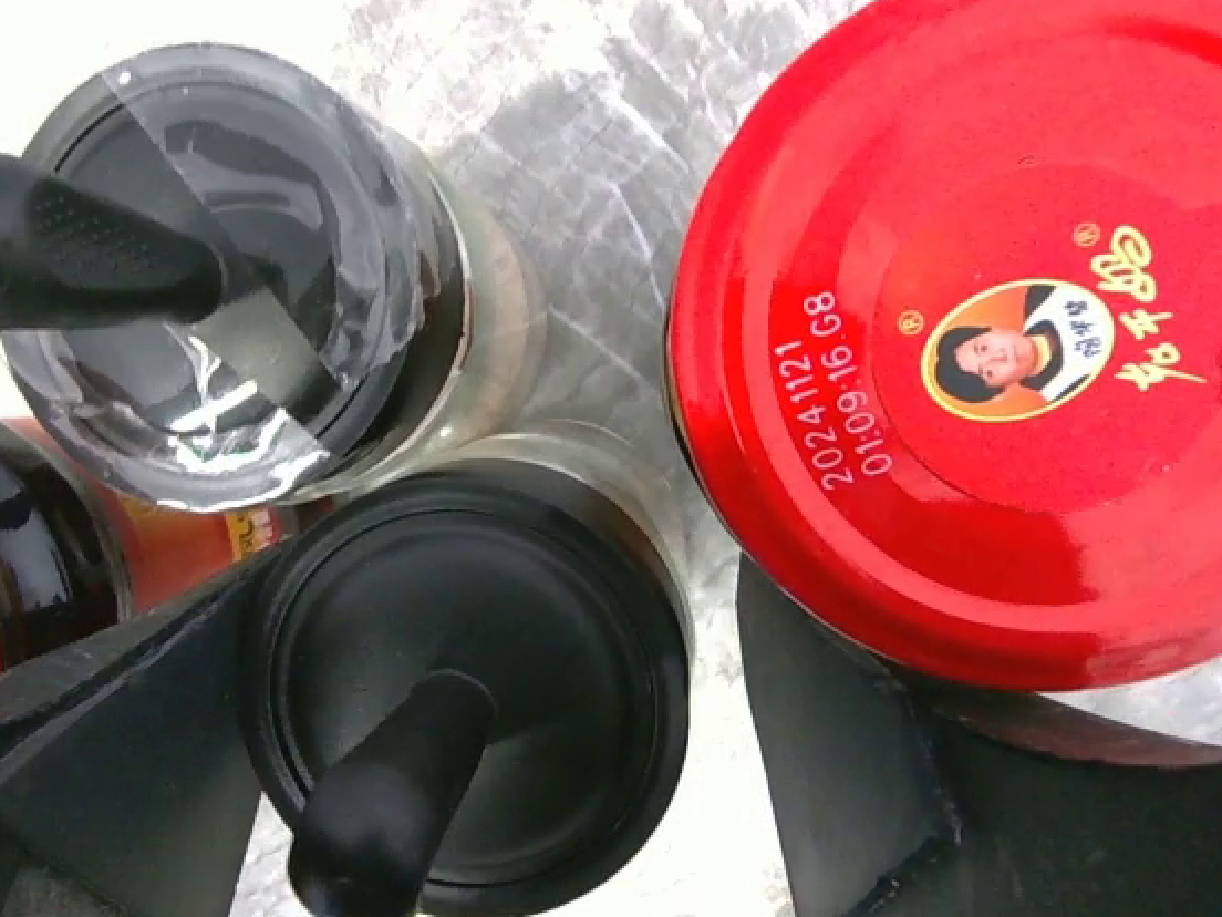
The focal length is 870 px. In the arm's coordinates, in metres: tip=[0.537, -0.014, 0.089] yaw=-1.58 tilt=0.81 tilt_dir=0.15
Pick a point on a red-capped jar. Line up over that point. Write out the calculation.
Red-capped jar: at (972, 308)
Spot straight below the gripper: (514, 566)
Gap right in the image ≈ 0.055 m
Gap up in the image ≈ 0.037 m
Image right, in the arm's axes = (cos(yaw), sin(yaw)) = (cos(-1.58), sin(-1.58)) = (-0.009, -1.000)
Image up, in the arm's axes = (-sin(yaw), cos(yaw)) = (1.000, -0.009)
Move = gap right · image right + gap up · image up = 0.055 · (-0.009, -1.000) + 0.037 · (1.000, -0.009) = (0.037, -0.055) m
New position = tip + move = (0.537, -0.014) + (0.037, -0.055) = (0.574, -0.069) m
Distance to move = √(0.037² + (-0.055)²) = 0.066 m
Lined up before the move (within 0.02 m)? 0.066 ≥ 0.02, so no
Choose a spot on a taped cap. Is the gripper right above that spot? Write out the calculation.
Taped cap: at (242, 264)
Spot straight below the gripper: (514, 566)
Gap right in the image ≈ -0.026 m
Gap up in the image ≈ 0.046 m
Image right, in the arm's axes = (cos(yaw), sin(yaw)) = (cos(-1.58), sin(-1.58)) = (-0.009, -1.000)
Image up, in the arm's axes = (-sin(yaw), cos(yaw)) = (1.000, -0.009)
Move = gap right · image right + gap up · image up = -0.026 · (-0.009, -1.000) + 0.046 · (1.000, -0.009) = (0.046, 0.026) m
New position = tip + move = (0.537, -0.014) + (0.046, 0.026) = (0.583, 0.012) m
Distance to move = √(0.046² + 0.026²) = 0.053 m
Lined up (within 0.02 m)? 0.053 ≥ 0.02, so no
